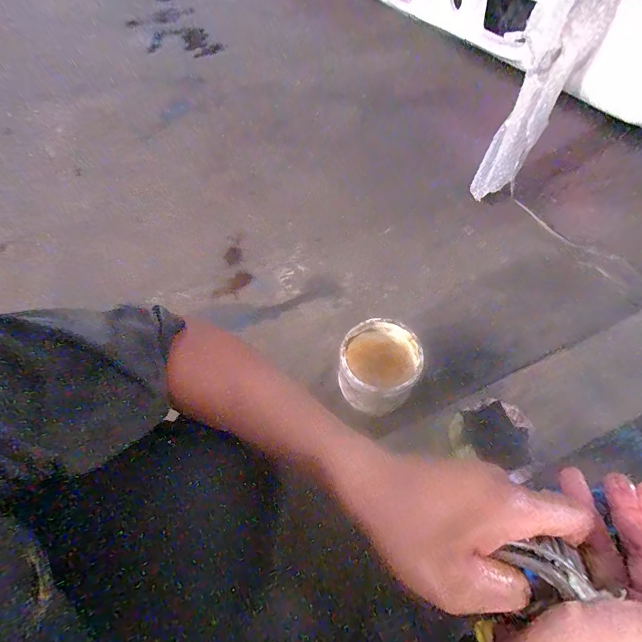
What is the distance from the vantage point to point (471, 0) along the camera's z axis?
3.383 feet

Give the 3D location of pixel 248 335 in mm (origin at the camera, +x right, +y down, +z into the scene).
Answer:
(-170, 34, 815)

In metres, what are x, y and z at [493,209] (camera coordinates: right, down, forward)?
(0.537, -0.347, 1.079)

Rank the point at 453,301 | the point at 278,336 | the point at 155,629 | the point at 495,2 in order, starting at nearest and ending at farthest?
the point at 155,629
the point at 278,336
the point at 453,301
the point at 495,2

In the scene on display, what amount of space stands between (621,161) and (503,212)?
0.362m

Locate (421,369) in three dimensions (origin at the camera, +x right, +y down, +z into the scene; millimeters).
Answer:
(184, 89, 635)

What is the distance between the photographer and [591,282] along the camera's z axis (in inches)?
36.57

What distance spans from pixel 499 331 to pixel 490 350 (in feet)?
0.194

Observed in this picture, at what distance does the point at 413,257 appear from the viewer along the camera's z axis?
0.972 meters

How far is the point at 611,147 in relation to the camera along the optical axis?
100.8 centimetres

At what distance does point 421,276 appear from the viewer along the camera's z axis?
3.127 ft

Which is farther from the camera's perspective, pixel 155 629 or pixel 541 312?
pixel 541 312

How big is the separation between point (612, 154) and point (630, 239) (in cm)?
30.5

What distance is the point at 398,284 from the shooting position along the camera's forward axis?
37.31 inches

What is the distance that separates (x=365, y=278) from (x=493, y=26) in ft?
2.914

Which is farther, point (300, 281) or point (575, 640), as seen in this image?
point (300, 281)

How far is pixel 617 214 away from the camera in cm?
112.2

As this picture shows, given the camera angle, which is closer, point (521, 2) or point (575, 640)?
point (575, 640)

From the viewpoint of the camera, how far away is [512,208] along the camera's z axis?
3.448 ft

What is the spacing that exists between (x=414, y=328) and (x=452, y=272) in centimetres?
21.3

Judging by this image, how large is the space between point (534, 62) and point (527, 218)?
1.266ft

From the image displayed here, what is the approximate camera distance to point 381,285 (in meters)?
0.942

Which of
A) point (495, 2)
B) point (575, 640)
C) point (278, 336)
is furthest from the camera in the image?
point (495, 2)
